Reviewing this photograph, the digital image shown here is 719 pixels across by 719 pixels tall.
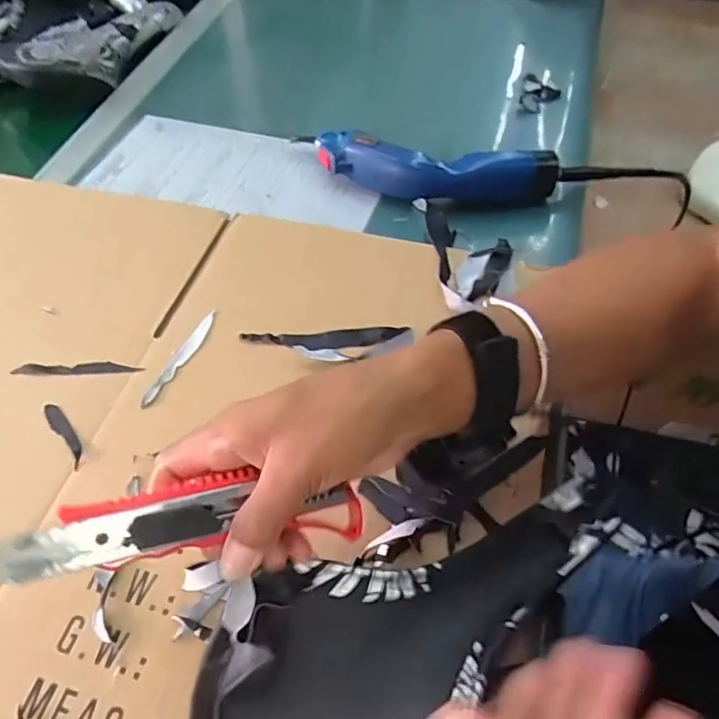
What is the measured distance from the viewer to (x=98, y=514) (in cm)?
22.9

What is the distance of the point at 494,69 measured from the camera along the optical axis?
106.0 cm

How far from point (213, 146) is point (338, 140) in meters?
0.146

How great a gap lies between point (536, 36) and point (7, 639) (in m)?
1.062

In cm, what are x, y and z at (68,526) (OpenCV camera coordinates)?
(-12.1, 7.0, 22.2)

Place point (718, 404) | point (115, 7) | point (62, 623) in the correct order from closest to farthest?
point (62, 623), point (718, 404), point (115, 7)

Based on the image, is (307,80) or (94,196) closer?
(94,196)

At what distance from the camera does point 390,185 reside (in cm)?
54.1

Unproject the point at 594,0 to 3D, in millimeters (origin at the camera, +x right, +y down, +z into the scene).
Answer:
(350, -536, 902)

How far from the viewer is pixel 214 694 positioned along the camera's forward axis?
0.252 m

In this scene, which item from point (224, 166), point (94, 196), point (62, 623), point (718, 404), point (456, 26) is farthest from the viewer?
point (456, 26)

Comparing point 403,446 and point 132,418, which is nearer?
point 403,446

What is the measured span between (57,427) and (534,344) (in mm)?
310

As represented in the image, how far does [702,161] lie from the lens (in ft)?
2.669

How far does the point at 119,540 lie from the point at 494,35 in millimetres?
984

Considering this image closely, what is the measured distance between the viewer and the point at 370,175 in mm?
547

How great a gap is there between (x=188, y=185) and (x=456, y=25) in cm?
59.7

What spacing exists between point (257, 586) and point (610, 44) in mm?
1206

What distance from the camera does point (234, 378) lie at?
1.302ft

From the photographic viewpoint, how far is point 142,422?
0.375m

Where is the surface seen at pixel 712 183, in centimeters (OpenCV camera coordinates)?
(48.8, -24.0, 82.2)

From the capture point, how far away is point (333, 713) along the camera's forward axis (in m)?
0.257

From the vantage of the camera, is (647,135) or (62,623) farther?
(647,135)
